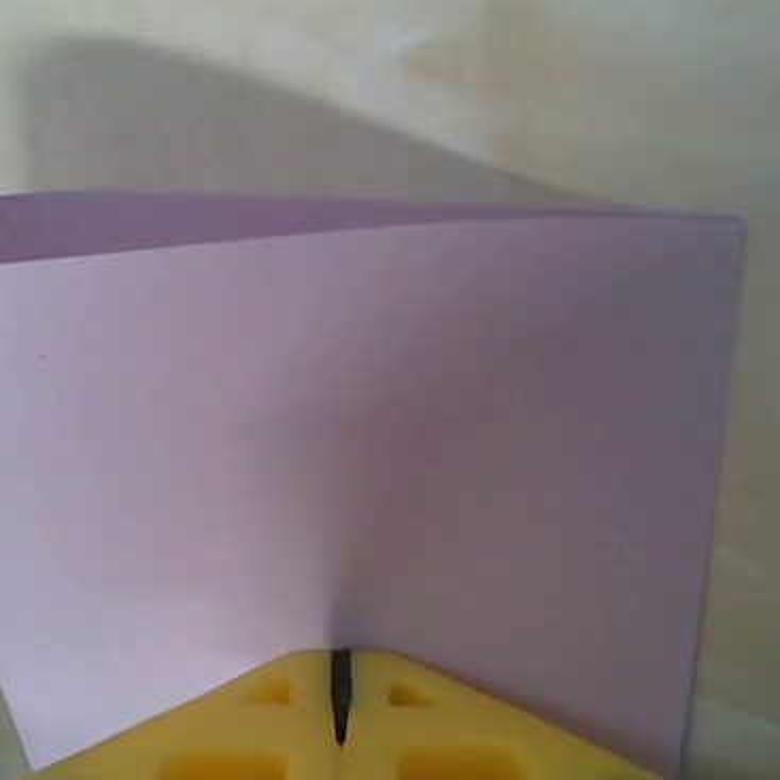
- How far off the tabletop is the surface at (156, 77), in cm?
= 0.0
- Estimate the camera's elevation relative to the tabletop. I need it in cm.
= 6.2
